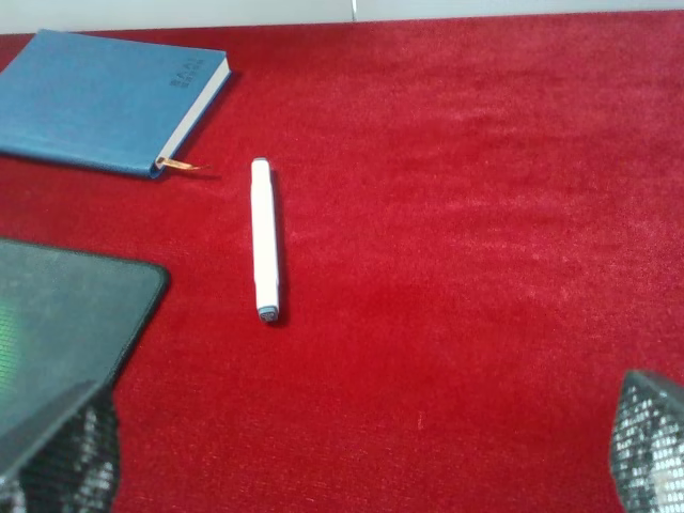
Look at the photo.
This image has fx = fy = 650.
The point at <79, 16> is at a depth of 68.9 centimetres.
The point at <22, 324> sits 45.3 centimetres from the camera.
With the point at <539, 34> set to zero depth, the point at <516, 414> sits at -23.8 centimetres.
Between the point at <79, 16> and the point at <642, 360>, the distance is 62.7 centimetres.
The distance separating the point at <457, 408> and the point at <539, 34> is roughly 39.8 centimetres.
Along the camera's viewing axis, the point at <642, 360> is 39.8 centimetres out.
